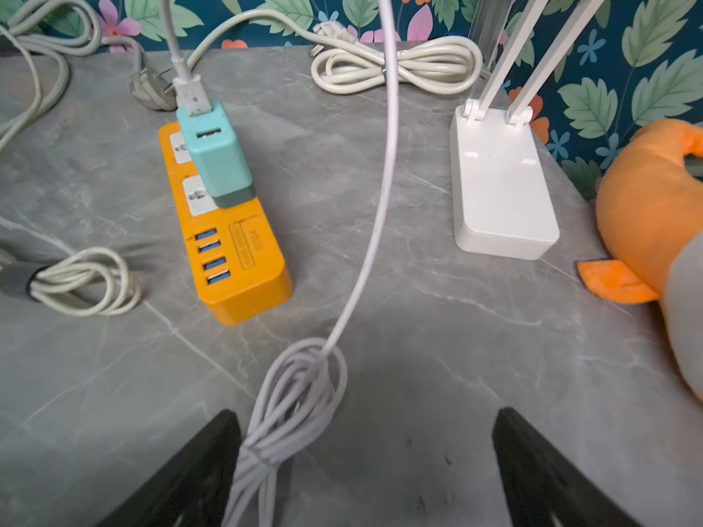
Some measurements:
how much deeper in the frame is point (x=104, y=88) than point (x=88, y=414)
Answer in millimeters.
around 147mm
Is it the case that point (x=404, y=483) lies farther from the camera than point (x=313, y=186)?
no
What's the length of the vector from point (x=88, y=414) to point (x=313, y=186)? Answer in millimeters.
around 191mm
